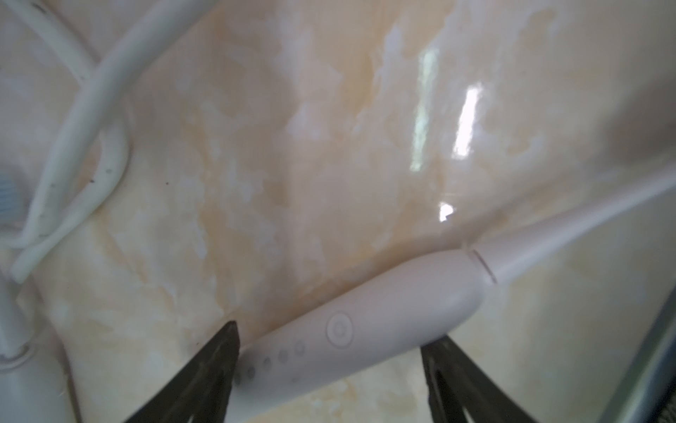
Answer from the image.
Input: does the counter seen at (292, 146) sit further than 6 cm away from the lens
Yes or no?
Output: Yes.
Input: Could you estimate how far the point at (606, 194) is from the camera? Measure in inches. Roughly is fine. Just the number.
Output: 3
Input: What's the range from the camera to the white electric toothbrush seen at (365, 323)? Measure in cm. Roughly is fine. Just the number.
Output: 7
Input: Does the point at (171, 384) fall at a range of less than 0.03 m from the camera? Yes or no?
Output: No.
